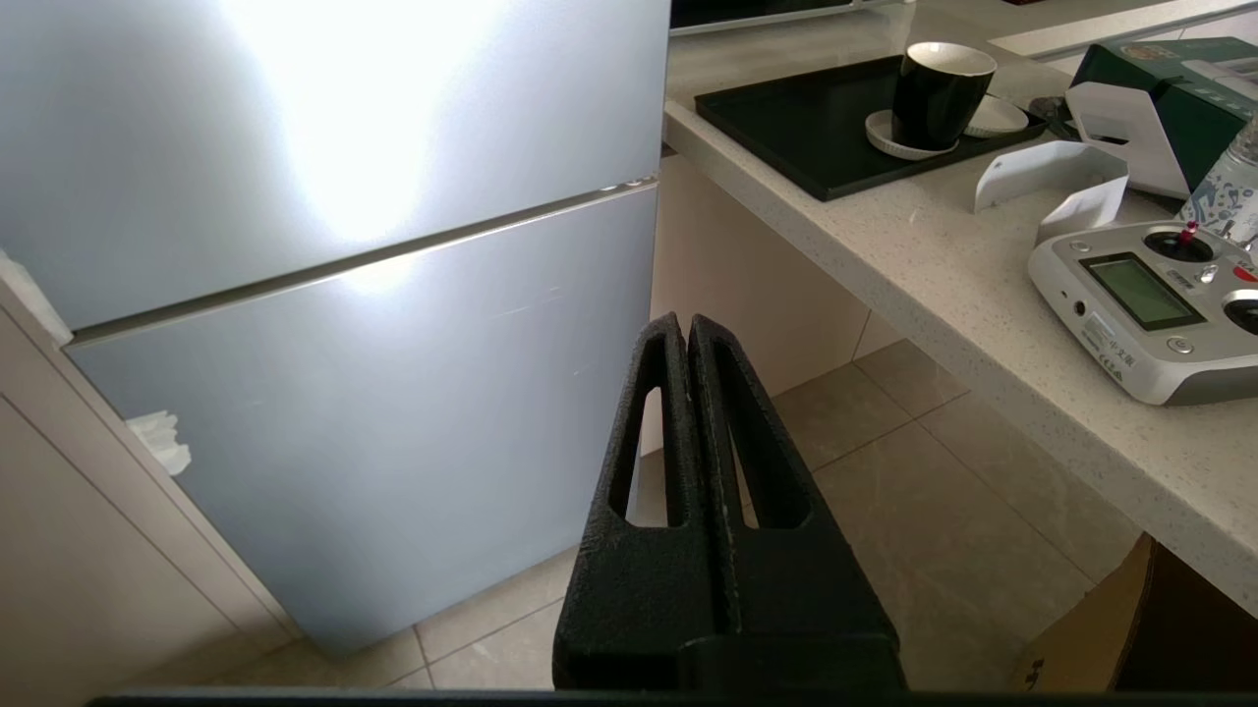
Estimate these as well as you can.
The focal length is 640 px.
Determine the physical width of the black cup. Measure in cm. Tell me briefly.
The black cup: about 8.2 cm.
Okay, and how long is the black cup? Measure in cm. Tell me briefly.
Maybe 11.6 cm.
